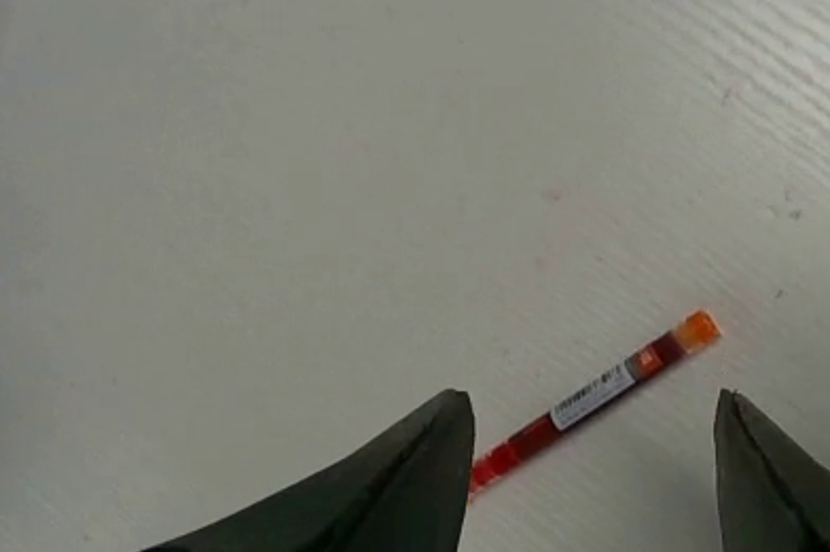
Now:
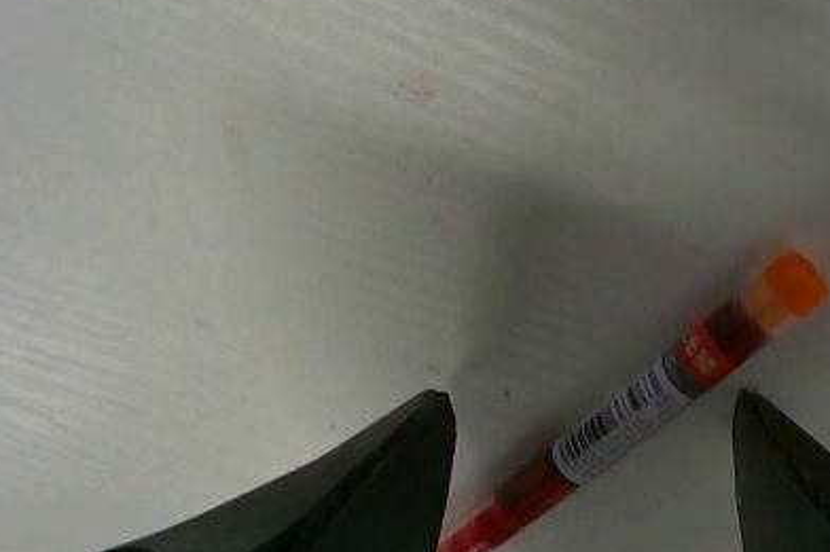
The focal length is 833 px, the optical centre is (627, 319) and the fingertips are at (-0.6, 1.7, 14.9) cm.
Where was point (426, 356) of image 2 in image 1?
[505, 341]
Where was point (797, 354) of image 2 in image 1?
[701, 365]
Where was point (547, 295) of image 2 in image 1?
[578, 315]
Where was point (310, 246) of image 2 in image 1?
[472, 266]
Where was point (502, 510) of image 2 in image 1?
[512, 447]
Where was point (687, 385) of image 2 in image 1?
[637, 375]
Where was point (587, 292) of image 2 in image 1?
[599, 318]
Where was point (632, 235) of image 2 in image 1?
[629, 289]
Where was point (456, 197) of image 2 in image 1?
[551, 253]
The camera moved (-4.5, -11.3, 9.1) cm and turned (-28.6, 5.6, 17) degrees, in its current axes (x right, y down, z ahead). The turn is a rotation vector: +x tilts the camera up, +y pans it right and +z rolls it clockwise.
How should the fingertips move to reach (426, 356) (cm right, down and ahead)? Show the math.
Match in image 1: (505, 341)
Lens distortion: small
Without the rotation = (505, 341) rotated by (28.6, -5.6, -17) degrees = (347, -49)
Parallax in y = -49 - 356 = -405 px
Pixels from centre = -49 - 319 = -368 px
Depth = (focal length * move down - pixels from centre * move ahead) / parallax = (833 * (-11.3) - (-368) * 9.1) / (-405) = (-9412.9 - (-3348.8)) / (-405) = -6064.1 / (-405) = 15.0 cm
Right of the camera = (x - centre x) * depth / focal length = (426 - 627) * 15.0 / 833 = -3.6 cm
Down from the camera = (y - centre y) * depth / focal length = (356 - 319) * 15.0 / 833 = 0.7 cm
Offset = (right, down, depth) - fingertips = (-3.6, 0.7, 15.0) - (-0.6, 1.7, 14.9) = (-3.0, -1.0, 0.1) cm
Would the fingertips close on that exact spot? maybe
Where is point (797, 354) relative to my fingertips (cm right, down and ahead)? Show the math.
Match in image 1: (701, 365)
Lens distortion: small
Without the rotation = (701, 365) rotated by (28.6, -5.6, -17) degrees = (567, -85)
Parallax in y = -85 - 354 = -439 px
Pixels from centre = -85 - 319 = -404 px
Depth = (focal length * move down - pixels from centre * move ahead) / parallax = (833 * (-11.3) - (-404) * 9.1) / (-439) = (-9412.9 - (-3676.4)) / (-439) = -5736.5 / (-439) = 13.1 cm
Right of the camera = (x - centre x) * depth / focal length = (797 - 627) * 13.1 / 833 = 2.7 cm
Down from the camera = (y - centre y) * depth / focal length = (354 - 319) * 13.1 / 833 = 0.6 cm
Offset = (right, down, depth) - fingertips = (2.7, 0.6, 13.1) - (-0.6, 1.7, 14.9) = (3.3, -1.1, -1.8) cm
Would the fingertips close on that exact spot? no
